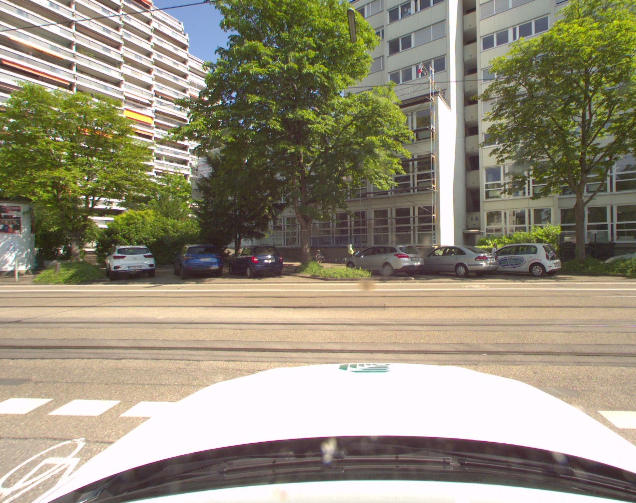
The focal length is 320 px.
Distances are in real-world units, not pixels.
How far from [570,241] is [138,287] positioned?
2404cm

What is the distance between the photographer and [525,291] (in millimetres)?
8411

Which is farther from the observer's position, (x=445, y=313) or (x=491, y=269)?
(x=491, y=269)

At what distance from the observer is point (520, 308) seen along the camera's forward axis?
6.22m

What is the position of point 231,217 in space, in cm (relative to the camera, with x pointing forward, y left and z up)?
(2081, 530, 216)

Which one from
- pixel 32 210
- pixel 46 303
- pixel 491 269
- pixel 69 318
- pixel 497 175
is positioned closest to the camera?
pixel 69 318

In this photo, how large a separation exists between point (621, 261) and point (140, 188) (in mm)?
25095

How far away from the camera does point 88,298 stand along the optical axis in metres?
10.5

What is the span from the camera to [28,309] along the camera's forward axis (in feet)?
28.7

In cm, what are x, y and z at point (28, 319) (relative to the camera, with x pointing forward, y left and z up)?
(758, 598, -139)

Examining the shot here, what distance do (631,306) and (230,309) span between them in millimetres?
8896

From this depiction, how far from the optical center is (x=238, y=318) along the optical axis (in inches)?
262

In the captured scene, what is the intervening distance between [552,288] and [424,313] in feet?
18.1

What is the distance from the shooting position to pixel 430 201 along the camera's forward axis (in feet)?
70.2

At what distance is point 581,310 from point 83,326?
9.75 meters

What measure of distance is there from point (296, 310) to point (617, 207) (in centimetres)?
2718

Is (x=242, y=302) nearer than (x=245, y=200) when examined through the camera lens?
Yes

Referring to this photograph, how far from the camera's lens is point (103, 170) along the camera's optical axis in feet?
56.4

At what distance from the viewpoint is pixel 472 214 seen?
26.7 metres

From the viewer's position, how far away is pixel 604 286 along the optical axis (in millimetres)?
9008

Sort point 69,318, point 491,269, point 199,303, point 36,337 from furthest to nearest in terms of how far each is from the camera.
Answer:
1. point 491,269
2. point 199,303
3. point 69,318
4. point 36,337

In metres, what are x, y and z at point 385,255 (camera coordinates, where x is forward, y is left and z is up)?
(14.10, -3.13, -0.15)
